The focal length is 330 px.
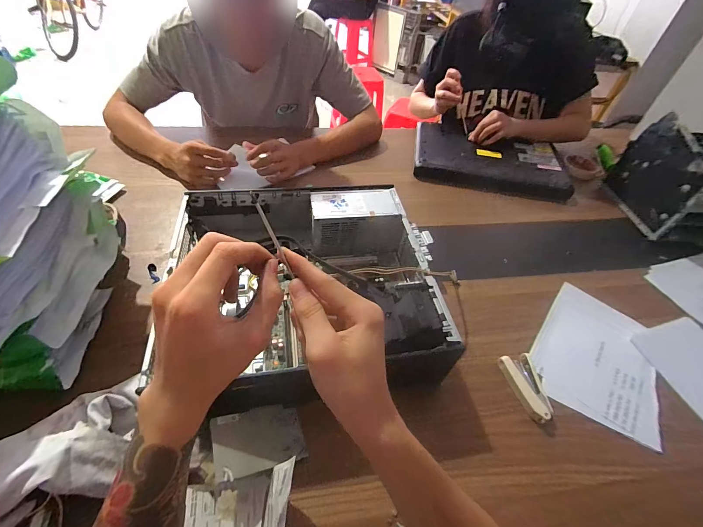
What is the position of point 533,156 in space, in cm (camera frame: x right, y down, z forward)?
(47.6, -28.2, 87.0)

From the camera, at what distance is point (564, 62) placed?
0.92m

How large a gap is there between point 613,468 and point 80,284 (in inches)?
29.90

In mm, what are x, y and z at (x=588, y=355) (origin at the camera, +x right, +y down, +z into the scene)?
(383, 149, 533)

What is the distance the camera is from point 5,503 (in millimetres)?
278

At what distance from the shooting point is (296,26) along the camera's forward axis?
2.595 feet

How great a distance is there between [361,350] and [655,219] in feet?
2.90

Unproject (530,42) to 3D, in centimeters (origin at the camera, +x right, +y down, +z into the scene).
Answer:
(49.3, -60.9, 92.1)

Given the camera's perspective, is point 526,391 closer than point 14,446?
No

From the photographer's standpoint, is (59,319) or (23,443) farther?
(59,319)

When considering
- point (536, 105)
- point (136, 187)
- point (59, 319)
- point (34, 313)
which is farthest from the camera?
point (536, 105)

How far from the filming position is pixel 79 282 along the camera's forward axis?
1.482 feet

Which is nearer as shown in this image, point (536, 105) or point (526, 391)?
point (526, 391)

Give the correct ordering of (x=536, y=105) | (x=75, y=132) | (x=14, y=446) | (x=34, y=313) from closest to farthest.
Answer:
(x=14, y=446)
(x=34, y=313)
(x=75, y=132)
(x=536, y=105)

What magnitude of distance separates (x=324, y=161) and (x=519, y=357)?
0.60 m

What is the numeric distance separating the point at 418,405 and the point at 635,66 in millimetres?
2572

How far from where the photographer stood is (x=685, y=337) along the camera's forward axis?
62.8cm

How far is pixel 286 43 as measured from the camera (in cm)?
81.3

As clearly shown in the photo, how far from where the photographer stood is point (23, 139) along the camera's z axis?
15.30 inches

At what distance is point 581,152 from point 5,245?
5.081 ft

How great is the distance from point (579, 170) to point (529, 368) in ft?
2.25

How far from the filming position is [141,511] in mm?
225

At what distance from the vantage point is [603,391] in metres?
0.50
